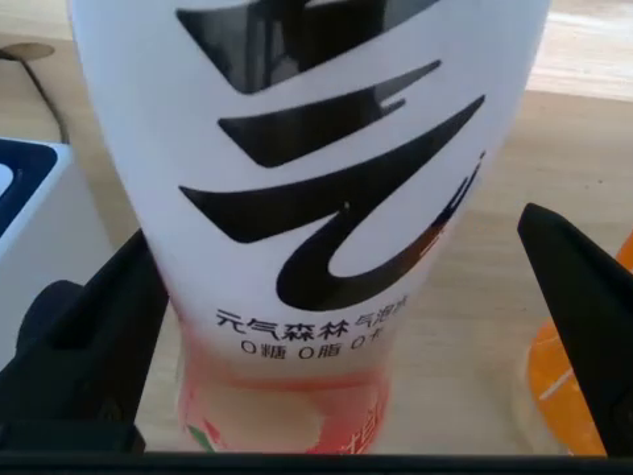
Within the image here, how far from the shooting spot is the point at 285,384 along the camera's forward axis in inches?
3.44

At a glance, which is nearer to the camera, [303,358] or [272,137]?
[272,137]

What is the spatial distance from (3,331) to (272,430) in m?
0.10

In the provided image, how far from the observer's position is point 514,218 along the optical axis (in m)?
0.28

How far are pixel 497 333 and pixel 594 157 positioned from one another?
22.5cm

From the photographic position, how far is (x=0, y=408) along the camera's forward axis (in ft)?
0.21

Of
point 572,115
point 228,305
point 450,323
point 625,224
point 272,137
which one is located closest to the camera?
point 272,137

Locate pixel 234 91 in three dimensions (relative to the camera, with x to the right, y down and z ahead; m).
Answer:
(-0.009, -0.015, 0.045)

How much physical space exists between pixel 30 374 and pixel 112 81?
0.05 m

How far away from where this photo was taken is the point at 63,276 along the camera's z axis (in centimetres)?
17.1

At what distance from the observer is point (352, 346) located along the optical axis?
81 millimetres

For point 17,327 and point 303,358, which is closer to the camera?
point 303,358

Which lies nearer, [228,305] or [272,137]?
[272,137]

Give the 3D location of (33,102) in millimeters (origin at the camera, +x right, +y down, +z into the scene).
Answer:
(-223, -106, 343)

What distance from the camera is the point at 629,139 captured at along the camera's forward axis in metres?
0.38

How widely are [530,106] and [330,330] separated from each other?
1.337 feet

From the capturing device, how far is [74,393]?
0.220ft

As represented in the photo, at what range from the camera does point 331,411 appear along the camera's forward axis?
0.10 metres

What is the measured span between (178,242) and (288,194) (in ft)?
0.06

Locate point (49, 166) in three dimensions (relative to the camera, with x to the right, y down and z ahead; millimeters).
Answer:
(-100, -27, 164)

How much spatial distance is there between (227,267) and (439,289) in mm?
182

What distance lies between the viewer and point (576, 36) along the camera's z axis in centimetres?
39.6

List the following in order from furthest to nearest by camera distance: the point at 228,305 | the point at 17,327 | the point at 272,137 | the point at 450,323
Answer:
the point at 450,323
the point at 17,327
the point at 228,305
the point at 272,137
